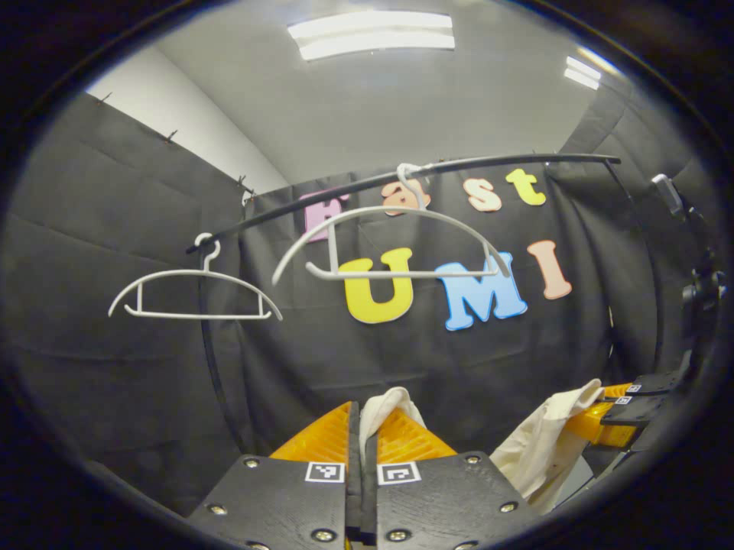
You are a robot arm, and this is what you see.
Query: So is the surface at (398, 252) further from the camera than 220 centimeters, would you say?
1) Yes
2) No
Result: 2
